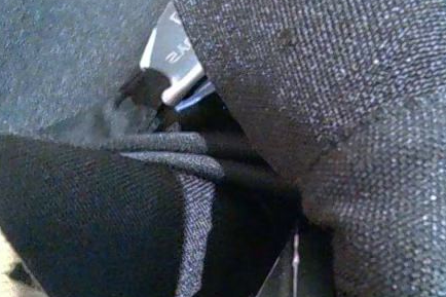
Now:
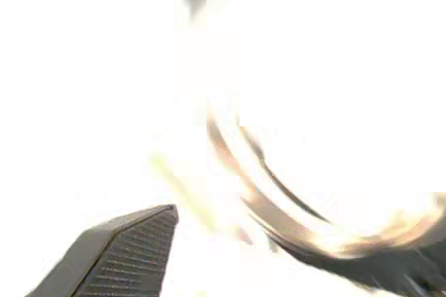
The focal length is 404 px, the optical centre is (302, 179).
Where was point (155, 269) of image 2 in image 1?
on the gripper
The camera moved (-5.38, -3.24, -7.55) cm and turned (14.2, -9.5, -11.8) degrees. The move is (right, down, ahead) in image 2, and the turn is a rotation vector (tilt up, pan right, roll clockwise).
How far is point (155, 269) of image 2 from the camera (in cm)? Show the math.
Same point in image 1: it moves with the camera, so can't triangulate
Estimated depth ≈ 9.7 cm
